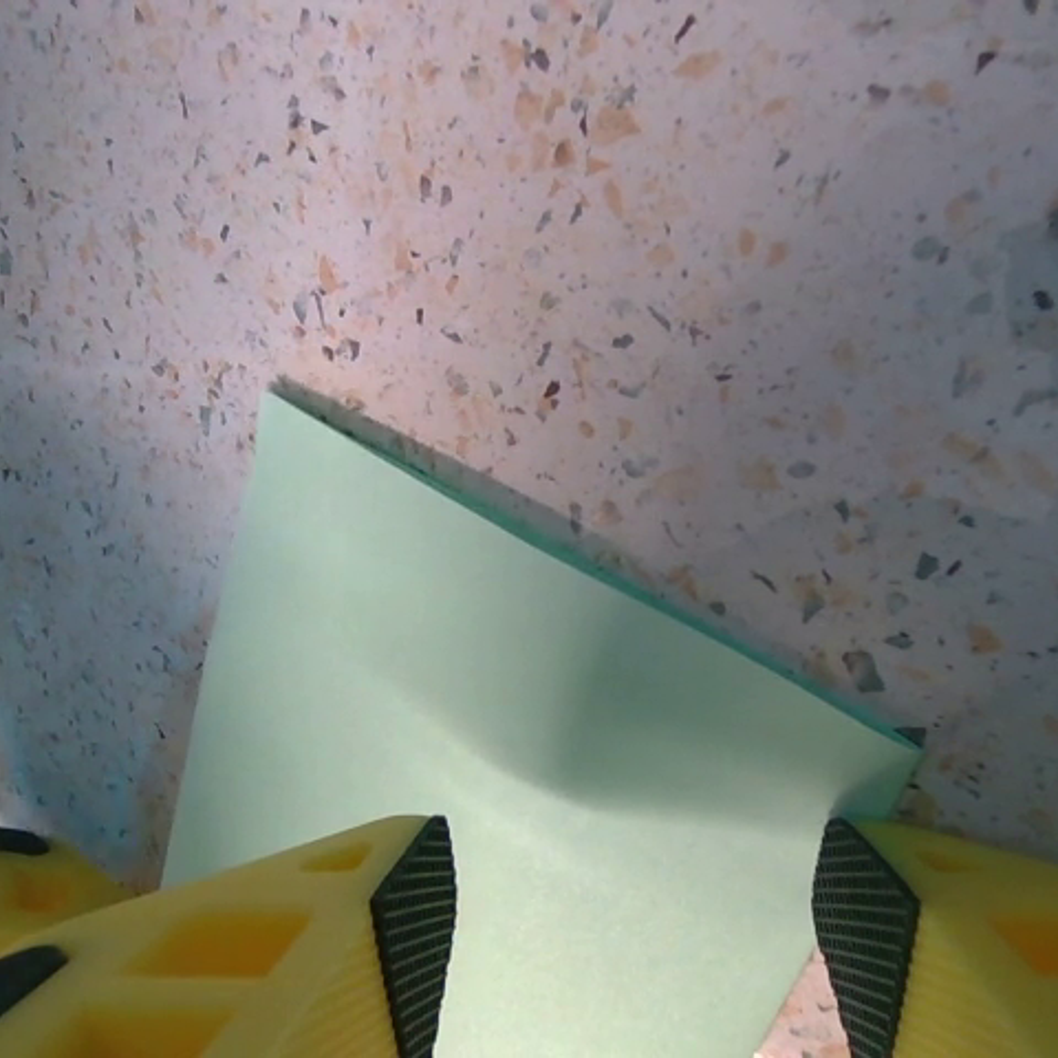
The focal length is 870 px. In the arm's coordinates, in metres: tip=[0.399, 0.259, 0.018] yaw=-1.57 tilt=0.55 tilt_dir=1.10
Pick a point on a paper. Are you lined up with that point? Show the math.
Paper: pixel (638, 783)
Going straight down, the gripper lands at: (680, 817)
Gap right in the picture ≈ -0.005 m
Gap up in the picture ≈ 0.003 m
Picture right, in the arm's axes = (cos(yaw), sin(yaw)) = (cos(-1.57), sin(-1.57)) = (0.001, -1.000)
Picture up, in the arm's axes = (-sin(yaw), cos(yaw)) = (1.000, 0.001)
Move = gap right × picture right + gap up × picture up = -0.005 × (0.001, -1.000) + 0.003 × (1.000, 0.001) = (0.003, 0.005) m
Goal = tip + move = (0.399, 0.259) + (0.003, 0.005) = (0.402, 0.264) m
Distance to move = √(0.003² + 0.005²) = 0.006 m
Lined up (within 0.02 m)? 0.006 < 0.02, so yes
